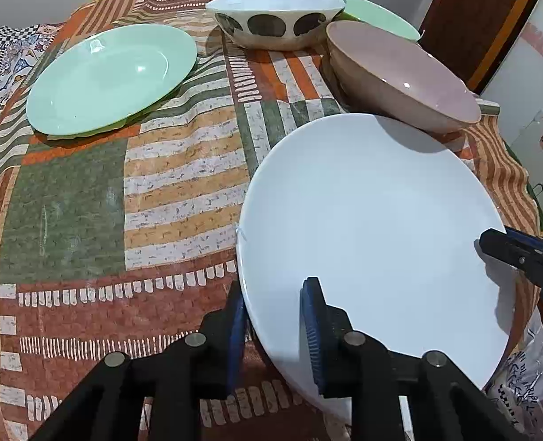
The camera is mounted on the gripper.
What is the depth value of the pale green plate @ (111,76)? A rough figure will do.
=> 213 millimetres
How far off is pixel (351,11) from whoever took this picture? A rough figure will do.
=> 299 millimetres
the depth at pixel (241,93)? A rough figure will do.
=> 186 millimetres
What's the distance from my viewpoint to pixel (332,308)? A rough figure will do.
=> 95 millimetres
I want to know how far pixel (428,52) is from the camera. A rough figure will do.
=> 1614 millimetres
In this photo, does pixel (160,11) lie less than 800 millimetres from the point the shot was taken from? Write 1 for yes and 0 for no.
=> 1
